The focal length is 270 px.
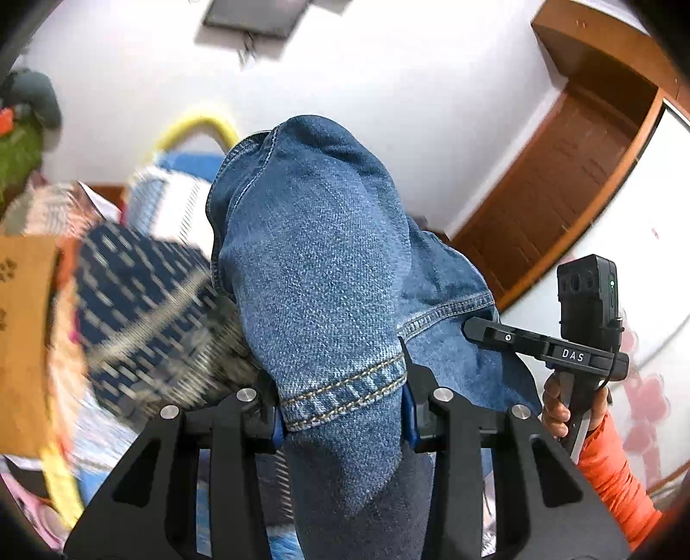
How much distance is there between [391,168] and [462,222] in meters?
0.96

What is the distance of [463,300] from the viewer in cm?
20.8

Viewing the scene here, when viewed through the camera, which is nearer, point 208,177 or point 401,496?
point 401,496

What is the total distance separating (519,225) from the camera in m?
1.70

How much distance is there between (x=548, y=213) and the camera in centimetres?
148.3

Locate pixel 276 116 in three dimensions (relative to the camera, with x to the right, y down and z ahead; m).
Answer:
(-0.336, -0.787, 1.089)

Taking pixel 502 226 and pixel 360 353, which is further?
pixel 502 226

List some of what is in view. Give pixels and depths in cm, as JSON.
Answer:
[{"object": "jeans", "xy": [328, 275], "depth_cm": 10.4}]

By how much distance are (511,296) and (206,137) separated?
1.70 m

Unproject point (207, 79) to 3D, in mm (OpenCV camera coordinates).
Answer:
(-606, -873, 795)

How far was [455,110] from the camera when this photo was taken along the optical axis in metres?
1.31

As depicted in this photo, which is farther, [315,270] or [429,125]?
[429,125]

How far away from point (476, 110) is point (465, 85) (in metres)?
0.23

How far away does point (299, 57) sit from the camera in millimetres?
870

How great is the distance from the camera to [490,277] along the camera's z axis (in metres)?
1.91

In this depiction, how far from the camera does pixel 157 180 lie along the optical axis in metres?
0.42

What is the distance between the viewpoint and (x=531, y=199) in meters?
1.59

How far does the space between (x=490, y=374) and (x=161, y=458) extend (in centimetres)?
21.8
